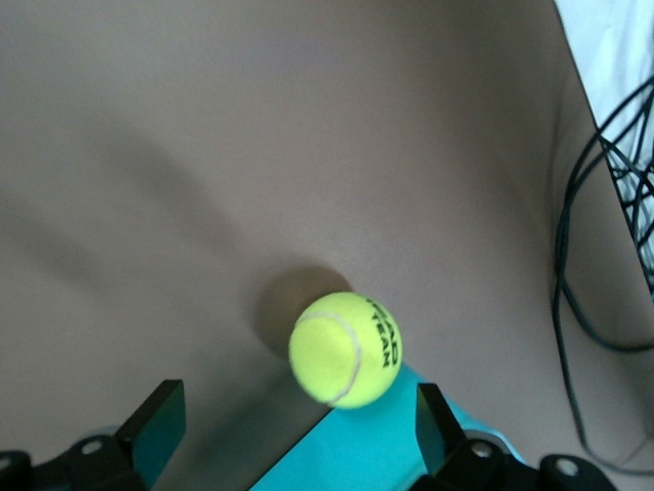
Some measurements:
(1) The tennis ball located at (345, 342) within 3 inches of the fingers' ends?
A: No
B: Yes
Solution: B: Yes
